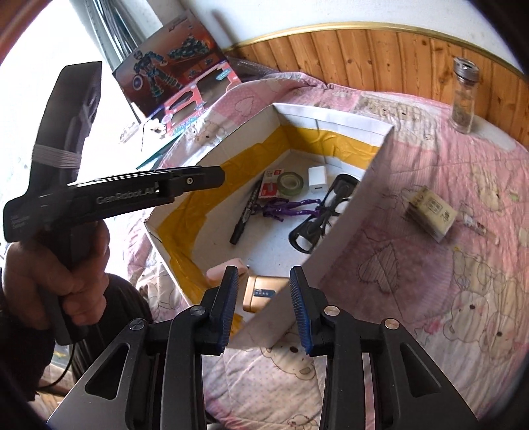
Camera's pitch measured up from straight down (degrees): 40 deg
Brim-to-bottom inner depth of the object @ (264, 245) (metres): 0.115 m
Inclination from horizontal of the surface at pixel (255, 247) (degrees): 2 deg
